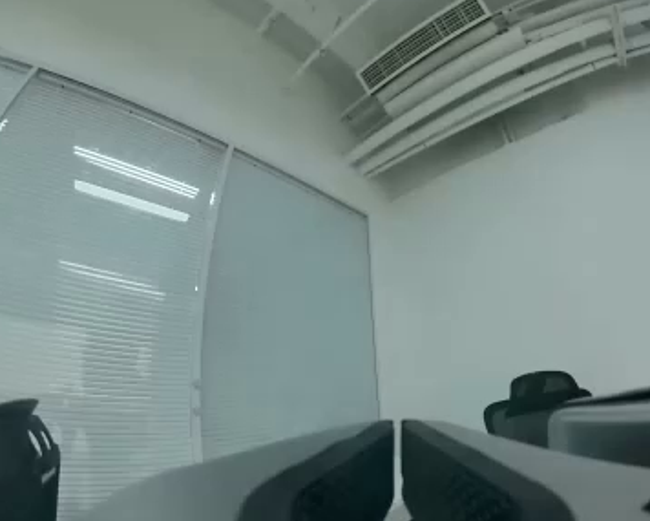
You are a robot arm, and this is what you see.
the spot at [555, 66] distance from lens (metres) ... 1.12
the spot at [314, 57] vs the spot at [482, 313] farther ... spot at [314, 57]
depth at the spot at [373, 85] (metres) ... 1.66
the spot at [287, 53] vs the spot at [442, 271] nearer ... spot at [442, 271]
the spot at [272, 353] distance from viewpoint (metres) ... 1.28
